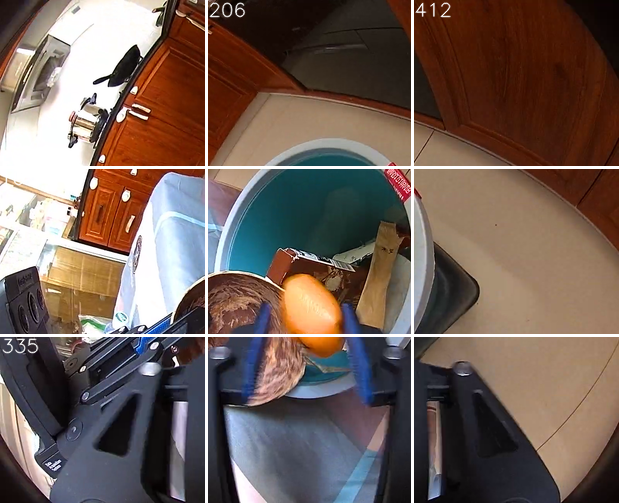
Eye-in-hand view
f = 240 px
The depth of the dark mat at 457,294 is 37 centimetres.
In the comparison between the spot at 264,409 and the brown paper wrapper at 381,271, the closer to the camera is the spot at 264,409.
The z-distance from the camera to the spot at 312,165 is 23 centimetres.
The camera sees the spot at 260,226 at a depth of 29 centimetres.
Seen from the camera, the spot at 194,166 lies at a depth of 119 centimetres.
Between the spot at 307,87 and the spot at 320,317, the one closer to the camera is the spot at 320,317.
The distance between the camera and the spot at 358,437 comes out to 20 centimetres.
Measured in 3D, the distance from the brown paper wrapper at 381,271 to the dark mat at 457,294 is 22 centimetres.
